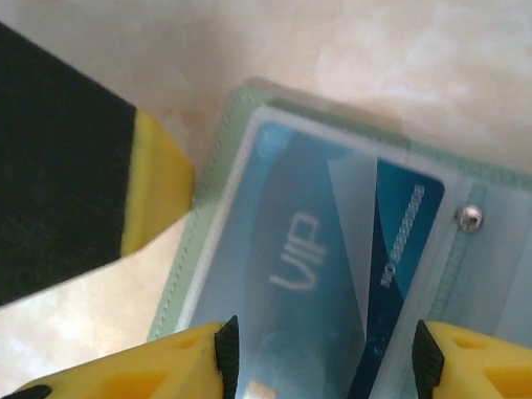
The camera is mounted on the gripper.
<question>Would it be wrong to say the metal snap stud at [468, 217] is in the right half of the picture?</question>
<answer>no</answer>
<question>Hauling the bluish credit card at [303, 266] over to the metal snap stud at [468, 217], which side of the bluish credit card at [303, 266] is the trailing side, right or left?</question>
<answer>left</answer>
